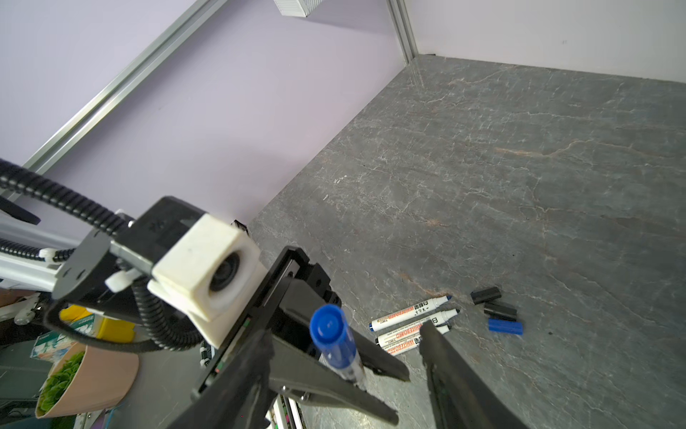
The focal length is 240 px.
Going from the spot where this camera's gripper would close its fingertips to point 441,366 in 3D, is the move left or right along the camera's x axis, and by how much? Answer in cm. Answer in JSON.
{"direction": "right", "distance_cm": 3.1}

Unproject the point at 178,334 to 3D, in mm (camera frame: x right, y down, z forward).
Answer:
(-101, 71, 143)

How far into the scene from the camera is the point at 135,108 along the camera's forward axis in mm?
507

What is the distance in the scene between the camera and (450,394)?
0.071 meters

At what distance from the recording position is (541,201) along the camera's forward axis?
346mm

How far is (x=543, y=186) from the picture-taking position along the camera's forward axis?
1.167ft

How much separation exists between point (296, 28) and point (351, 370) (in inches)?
26.28

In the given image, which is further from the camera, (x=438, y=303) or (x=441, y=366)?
(x=438, y=303)

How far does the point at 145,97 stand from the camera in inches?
19.96

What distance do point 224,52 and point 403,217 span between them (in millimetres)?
514

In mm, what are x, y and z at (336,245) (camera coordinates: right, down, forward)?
(-23, 76, 493)

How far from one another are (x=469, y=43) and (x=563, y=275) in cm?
52.3

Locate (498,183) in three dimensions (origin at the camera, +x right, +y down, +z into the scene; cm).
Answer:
(24.7, -3.5, 39.2)

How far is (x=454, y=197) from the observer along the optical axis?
41.7 centimetres

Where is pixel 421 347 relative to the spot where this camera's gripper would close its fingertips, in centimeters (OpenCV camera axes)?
(3.1, 0.3, 0.2)

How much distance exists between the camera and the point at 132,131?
0.522 m

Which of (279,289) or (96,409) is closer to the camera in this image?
(279,289)

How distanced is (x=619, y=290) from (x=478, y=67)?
19.27 inches

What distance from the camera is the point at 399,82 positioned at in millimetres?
692

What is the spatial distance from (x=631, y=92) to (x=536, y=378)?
416 millimetres

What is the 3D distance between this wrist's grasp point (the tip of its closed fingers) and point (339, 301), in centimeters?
11.2

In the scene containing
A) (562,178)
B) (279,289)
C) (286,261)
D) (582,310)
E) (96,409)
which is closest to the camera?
(279,289)

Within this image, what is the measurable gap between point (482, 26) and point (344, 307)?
61.4 centimetres

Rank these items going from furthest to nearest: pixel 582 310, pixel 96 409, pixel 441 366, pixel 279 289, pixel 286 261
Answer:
pixel 96 409 > pixel 582 310 > pixel 286 261 > pixel 279 289 > pixel 441 366

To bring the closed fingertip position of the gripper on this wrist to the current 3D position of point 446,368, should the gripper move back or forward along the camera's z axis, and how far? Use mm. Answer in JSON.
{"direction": "back", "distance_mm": 22}

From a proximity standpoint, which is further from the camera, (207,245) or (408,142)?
(408,142)

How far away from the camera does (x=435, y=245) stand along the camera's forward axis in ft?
1.281
